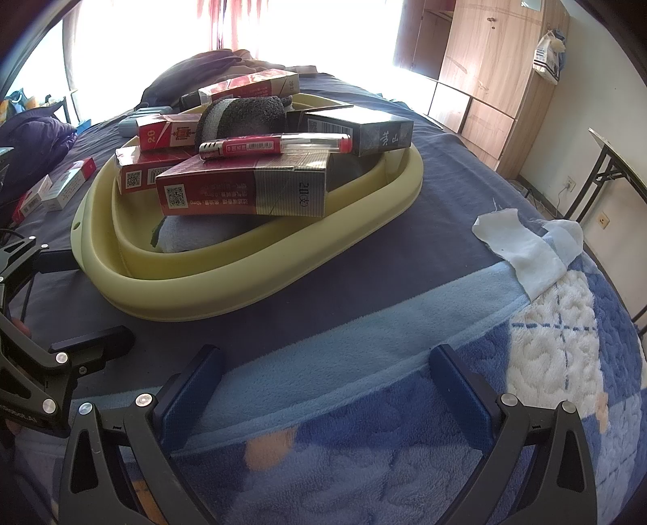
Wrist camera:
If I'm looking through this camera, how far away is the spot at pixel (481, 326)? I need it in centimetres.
10.9 centimetres
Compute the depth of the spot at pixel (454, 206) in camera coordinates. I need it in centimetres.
17.1 centimetres
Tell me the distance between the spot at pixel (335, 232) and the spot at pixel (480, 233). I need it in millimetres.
120 millimetres
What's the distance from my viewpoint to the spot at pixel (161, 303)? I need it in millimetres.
75 millimetres
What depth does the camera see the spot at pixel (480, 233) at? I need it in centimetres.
15.4 centimetres
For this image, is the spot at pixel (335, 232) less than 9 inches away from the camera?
yes
